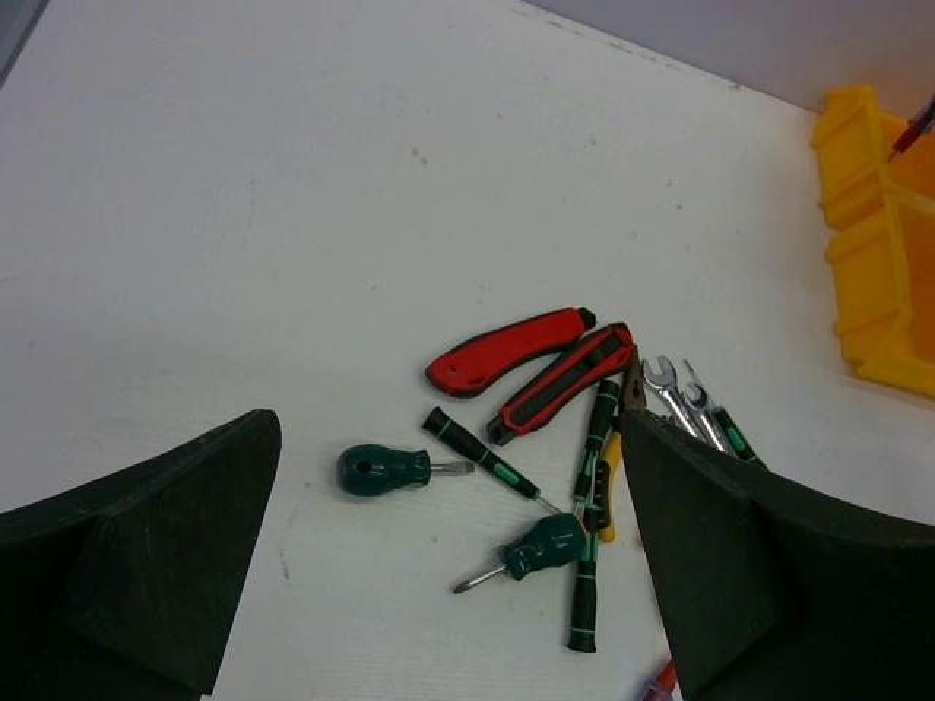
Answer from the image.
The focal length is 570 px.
Operator: What about the red-black cutter @ column 599, row 357, within 50 cm of the jaw tips? Format: JSON
Robot: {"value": true}
Operator: Determine the axial distance between the fingertips and the black-green screwdriver @ column 440, row 424. Give it in centimetres. Format: JSON
Robot: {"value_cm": 13.5}
Operator: What's the horizontal offset of the black-green screwdriver @ column 440, row 424 from the tool tip in this view? Give it in centimetres. Format: JSON Use signs: + is left.
Robot: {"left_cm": 1.5}
